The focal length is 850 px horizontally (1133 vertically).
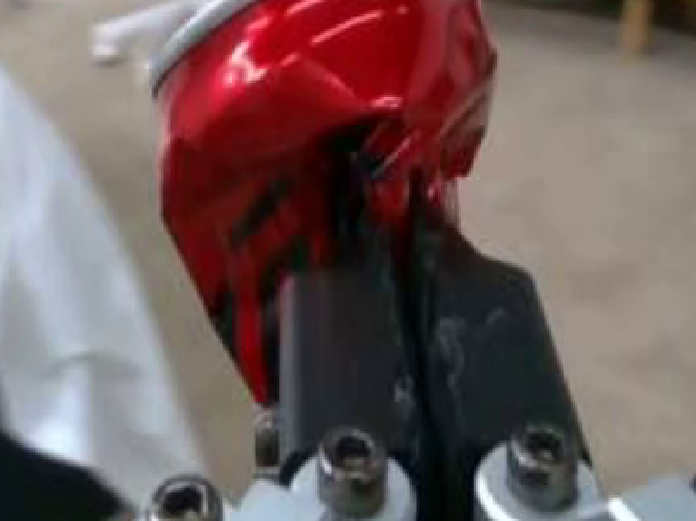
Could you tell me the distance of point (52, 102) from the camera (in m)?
2.572

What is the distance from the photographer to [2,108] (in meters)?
0.695

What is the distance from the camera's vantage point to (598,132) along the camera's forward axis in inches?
64.53

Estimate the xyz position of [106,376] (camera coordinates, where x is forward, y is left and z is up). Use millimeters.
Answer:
(707, 205, -74)

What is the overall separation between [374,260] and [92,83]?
2.648 metres

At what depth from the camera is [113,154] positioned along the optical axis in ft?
6.879

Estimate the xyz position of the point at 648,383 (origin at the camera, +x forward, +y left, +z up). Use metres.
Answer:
(1.082, -0.376, -0.117)

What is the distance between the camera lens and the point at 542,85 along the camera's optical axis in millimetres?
1868

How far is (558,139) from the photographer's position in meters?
1.659

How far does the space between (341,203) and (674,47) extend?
193.6 centimetres

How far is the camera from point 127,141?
2.146 metres

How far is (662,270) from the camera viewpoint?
1.256m

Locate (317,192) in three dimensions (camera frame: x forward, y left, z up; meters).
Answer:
(0.116, 0.004, 0.007)

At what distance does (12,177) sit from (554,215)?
3.207ft

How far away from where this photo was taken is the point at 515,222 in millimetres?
1451
